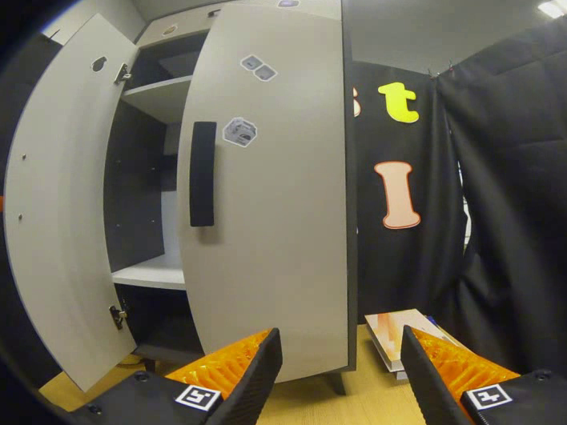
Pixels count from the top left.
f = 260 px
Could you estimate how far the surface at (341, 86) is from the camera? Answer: Roughly 374 mm.
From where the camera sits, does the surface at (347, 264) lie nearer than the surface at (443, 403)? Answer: No.
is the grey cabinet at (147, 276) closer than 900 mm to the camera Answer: Yes.
